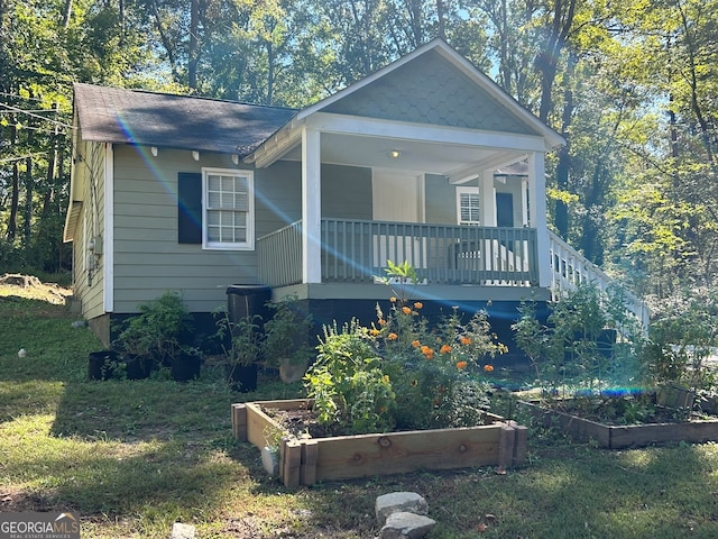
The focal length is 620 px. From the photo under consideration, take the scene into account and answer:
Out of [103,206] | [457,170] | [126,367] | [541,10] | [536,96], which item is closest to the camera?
[126,367]

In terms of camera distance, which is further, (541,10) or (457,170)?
(541,10)

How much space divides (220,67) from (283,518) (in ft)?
87.8

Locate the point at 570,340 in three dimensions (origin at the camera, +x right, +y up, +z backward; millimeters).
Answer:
(1909, -643, -5609)

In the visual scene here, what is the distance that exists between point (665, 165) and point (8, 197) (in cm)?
2672

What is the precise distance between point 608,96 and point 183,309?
2107 centimetres

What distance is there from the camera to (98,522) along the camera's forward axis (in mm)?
3277

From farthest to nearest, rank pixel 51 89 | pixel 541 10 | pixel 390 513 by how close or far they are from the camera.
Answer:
pixel 541 10 > pixel 51 89 > pixel 390 513

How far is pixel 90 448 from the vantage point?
4.75m

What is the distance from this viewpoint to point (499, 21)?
26.9 m

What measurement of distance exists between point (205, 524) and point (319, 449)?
856mm

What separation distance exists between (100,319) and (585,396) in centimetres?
834

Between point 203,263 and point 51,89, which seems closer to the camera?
point 203,263

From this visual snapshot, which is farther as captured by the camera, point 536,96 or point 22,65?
point 536,96

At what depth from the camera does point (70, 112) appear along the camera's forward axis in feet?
60.2

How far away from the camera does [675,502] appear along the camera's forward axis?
3.68 metres

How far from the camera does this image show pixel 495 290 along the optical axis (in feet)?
30.5

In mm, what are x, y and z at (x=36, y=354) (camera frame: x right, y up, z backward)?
(-5009, -1315, -9648)

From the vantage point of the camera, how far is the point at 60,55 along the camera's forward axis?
18.2m

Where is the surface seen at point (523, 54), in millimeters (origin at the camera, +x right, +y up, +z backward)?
(6944, 9077, -26250)

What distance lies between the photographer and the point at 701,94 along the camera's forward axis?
17.3 meters

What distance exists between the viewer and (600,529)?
326 centimetres

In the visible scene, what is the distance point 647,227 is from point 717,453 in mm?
23236
